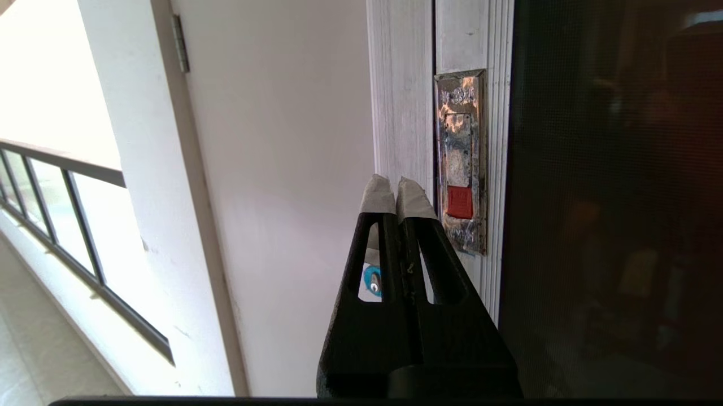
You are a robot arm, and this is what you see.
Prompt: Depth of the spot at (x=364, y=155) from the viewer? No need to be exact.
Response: 47 cm

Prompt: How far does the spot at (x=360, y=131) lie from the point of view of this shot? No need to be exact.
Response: 45 cm

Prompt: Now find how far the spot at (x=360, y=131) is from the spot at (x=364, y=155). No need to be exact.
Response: 3 cm

